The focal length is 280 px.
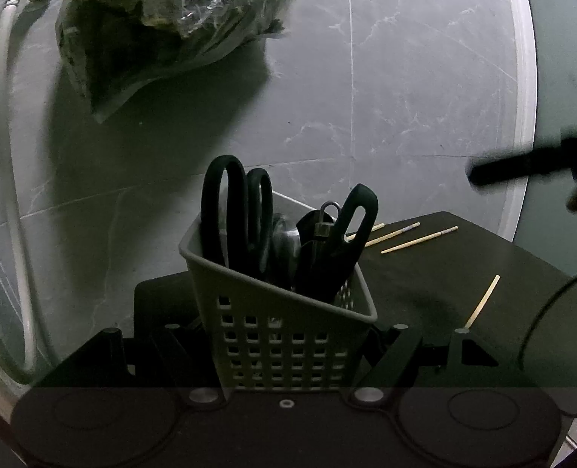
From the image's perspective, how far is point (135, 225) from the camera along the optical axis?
34.8 centimetres

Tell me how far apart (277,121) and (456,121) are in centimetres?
46.7

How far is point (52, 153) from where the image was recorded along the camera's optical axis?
25.5 centimetres

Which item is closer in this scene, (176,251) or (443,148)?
(176,251)

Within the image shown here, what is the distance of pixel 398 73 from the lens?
1.426ft

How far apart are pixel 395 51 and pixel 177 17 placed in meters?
0.416

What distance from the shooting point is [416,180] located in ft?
1.827

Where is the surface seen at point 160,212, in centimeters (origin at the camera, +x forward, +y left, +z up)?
(35.9, 17.5, 3.0)

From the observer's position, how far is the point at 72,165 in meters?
0.276

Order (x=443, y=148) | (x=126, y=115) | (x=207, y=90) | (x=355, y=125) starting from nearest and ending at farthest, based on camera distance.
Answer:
(x=126, y=115) < (x=207, y=90) < (x=355, y=125) < (x=443, y=148)

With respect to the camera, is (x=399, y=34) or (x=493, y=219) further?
(x=493, y=219)

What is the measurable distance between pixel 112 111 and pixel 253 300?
235 millimetres

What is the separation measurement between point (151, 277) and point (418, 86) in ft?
1.952

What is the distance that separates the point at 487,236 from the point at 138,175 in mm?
667

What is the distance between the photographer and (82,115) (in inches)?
10.20

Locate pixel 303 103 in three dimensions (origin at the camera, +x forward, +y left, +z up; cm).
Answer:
(38.8, -2.2, 19.4)

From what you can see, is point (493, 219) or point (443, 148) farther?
point (493, 219)

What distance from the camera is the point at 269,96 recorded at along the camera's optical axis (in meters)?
0.363

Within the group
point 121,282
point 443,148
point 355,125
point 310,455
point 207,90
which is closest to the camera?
point 310,455

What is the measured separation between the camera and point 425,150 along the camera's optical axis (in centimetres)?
53.7

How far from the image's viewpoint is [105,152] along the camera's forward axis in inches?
11.55

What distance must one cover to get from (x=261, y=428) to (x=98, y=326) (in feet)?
1.503

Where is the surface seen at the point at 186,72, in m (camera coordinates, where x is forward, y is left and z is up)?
(0.301, 0.128, 0.209)
